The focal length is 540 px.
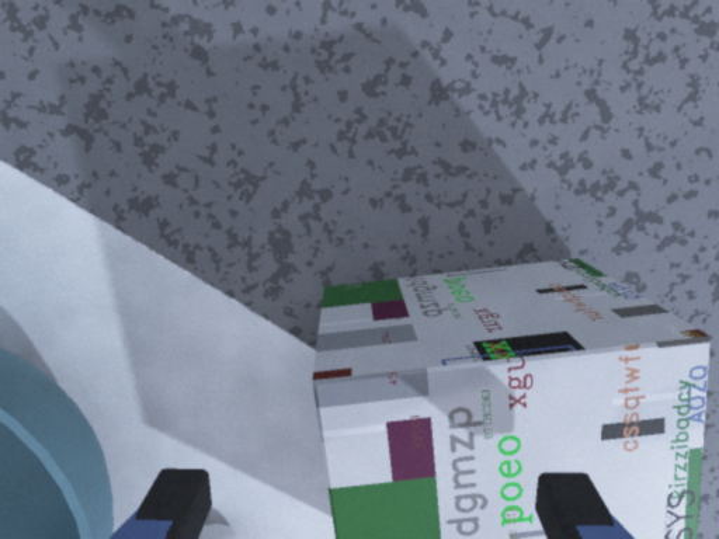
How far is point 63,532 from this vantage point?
0.637 ft

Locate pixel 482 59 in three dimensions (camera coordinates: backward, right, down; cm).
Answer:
(-16.9, 3.8, -6.6)

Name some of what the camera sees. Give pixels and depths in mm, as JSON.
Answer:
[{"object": "box", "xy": [506, 402], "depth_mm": 120}]

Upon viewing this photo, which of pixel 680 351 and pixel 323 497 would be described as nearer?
pixel 680 351

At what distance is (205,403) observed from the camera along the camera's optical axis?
19.6 centimetres

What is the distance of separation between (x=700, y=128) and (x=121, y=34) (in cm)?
18.5

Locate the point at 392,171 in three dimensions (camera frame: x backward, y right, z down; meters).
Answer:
(-0.178, 0.011, -0.032)

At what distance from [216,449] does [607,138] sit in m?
0.175

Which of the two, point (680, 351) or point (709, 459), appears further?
point (709, 459)

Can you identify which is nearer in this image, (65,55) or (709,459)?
(65,55)

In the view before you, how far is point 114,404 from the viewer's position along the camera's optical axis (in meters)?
0.196

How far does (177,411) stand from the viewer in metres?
0.197

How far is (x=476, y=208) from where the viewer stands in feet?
0.596

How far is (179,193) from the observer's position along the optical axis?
178 millimetres

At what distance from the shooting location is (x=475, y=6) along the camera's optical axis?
0.542ft

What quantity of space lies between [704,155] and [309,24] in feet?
0.442

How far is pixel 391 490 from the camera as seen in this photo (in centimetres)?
12.5

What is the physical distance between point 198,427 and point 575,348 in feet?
0.456
